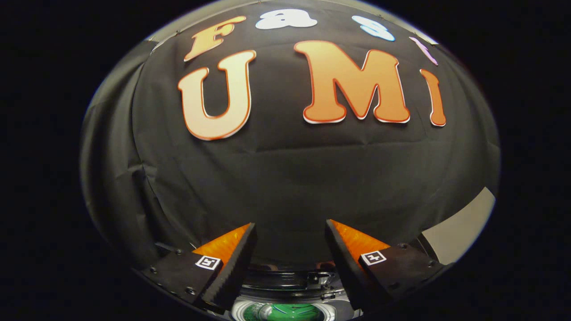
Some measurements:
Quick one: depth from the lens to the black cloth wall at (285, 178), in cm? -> 46.2 cm.
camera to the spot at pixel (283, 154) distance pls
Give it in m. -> Maybe 0.435 m.
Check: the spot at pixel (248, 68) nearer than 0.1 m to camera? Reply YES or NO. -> NO
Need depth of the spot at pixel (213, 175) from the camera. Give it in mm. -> Somewhere near 494 mm.
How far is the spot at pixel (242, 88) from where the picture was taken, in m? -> 0.372 m, roughly.
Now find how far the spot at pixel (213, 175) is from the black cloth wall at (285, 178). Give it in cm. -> That's roughly 27.3 cm.
